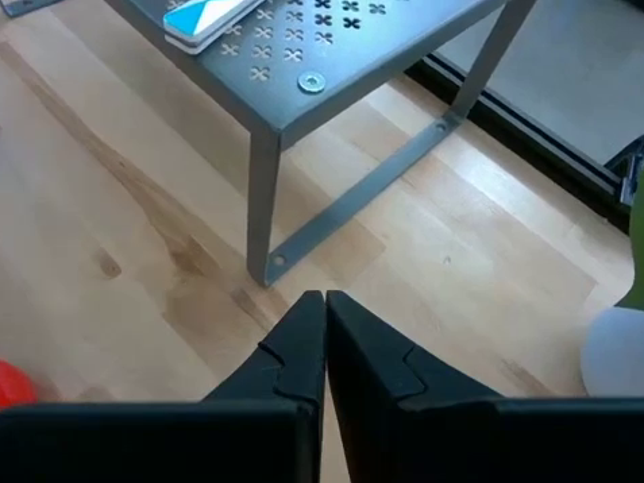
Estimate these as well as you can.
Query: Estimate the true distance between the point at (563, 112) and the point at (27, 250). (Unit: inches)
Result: A string stretched from the point at (563, 112) to the point at (27, 250) would measure 74.3 inches.
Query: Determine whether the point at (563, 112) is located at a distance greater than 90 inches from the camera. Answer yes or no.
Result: No
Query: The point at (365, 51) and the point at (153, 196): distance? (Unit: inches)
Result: The actual distance between the point at (365, 51) and the point at (153, 196) is close to 6.7 inches.
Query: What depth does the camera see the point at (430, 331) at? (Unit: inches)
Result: The point at (430, 331) has a depth from the camera of 10.4 inches.
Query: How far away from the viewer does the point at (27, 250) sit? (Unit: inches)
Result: From the viewpoint of this photo, the point at (27, 250) is 9.6 inches away.
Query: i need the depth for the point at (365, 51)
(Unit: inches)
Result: As far as I can tell, the point at (365, 51) is 6.5 inches from the camera.
